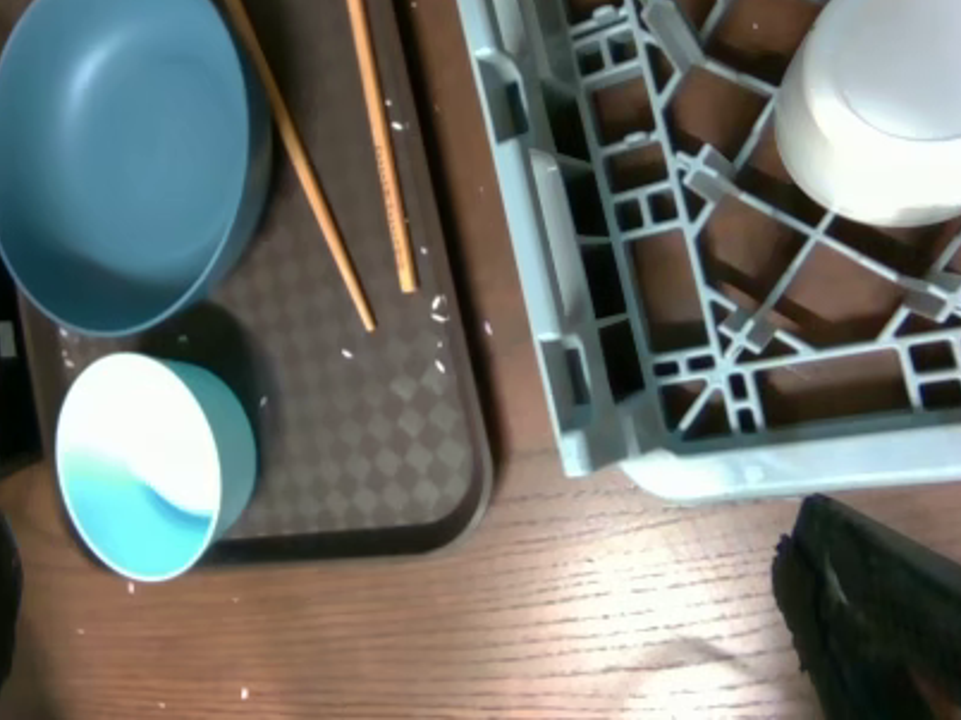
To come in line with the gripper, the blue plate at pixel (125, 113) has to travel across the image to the right.
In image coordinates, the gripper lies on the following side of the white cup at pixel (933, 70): left.
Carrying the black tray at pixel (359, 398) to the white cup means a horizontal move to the right in the frame.
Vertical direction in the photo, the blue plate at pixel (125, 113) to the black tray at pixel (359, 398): down.
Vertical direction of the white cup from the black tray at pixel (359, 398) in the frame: up
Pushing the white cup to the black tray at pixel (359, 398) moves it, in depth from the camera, farther
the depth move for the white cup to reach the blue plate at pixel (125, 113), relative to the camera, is farther
